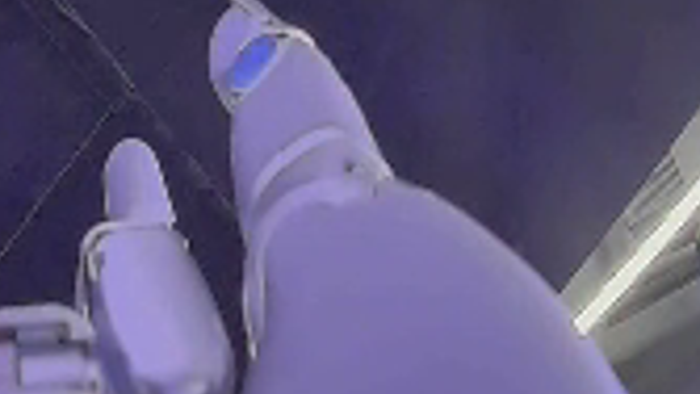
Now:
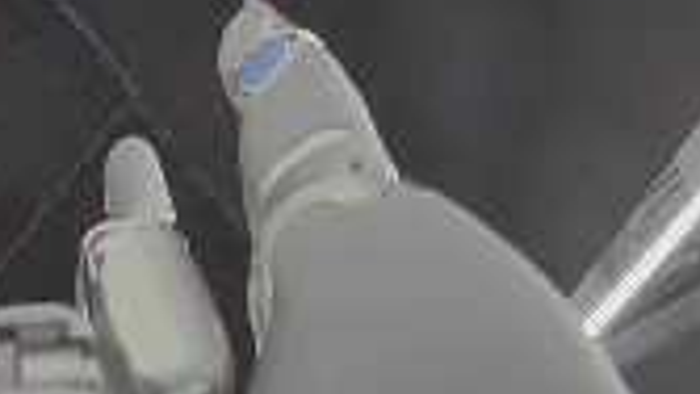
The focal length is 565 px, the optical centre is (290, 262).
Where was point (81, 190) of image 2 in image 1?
[78, 186]
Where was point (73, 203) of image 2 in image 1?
[69, 199]
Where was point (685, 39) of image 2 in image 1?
[678, 33]
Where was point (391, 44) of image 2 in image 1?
[385, 37]
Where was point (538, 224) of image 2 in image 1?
[532, 216]
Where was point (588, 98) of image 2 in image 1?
[582, 91]
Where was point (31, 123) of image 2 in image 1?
[26, 118]
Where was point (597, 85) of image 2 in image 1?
[590, 79]
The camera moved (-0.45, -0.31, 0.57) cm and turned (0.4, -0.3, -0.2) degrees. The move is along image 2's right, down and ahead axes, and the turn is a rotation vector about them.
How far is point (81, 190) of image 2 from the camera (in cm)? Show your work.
In image 1: (78, 186)
Lens distortion: too large to triangulate
Estimated depth: about 81.3 cm
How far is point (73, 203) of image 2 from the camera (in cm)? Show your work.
In image 1: (69, 199)
Lens distortion: too large to triangulate
Estimated depth: about 80.4 cm
